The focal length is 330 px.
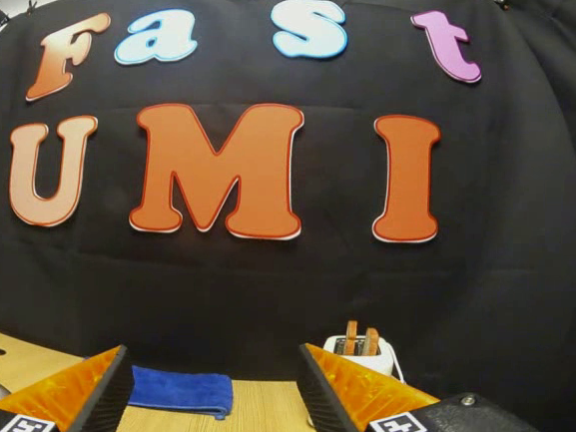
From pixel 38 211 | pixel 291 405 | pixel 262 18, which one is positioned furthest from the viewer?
pixel 262 18

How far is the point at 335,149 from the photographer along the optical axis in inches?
25.30

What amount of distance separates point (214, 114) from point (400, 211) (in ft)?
1.50

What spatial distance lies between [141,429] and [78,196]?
57.8 centimetres

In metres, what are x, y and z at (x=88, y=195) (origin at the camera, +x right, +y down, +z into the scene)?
(-0.444, -0.054, 0.613)

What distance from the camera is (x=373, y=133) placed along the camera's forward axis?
2.113 feet

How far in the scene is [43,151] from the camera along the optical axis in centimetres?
62.0

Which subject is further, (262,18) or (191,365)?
(262,18)

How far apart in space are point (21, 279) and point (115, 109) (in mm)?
557

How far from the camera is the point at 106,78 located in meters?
0.66

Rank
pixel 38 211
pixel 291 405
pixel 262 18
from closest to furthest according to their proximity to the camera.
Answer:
pixel 291 405 → pixel 38 211 → pixel 262 18

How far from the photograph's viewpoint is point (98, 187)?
0.62 metres

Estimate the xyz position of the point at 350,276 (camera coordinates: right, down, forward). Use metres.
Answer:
(0.133, 0.139, 0.639)

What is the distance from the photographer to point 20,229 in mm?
590

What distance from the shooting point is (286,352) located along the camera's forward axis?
63.5 centimetres

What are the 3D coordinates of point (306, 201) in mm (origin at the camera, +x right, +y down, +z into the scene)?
(39, -33, 637)

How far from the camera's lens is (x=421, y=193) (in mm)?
632

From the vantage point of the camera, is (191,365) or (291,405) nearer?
(291,405)

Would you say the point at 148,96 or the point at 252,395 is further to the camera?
the point at 148,96

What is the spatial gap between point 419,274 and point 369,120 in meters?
0.38

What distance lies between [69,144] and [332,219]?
647 mm

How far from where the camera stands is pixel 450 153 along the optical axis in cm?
63.6

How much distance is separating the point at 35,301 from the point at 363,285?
78.0 centimetres
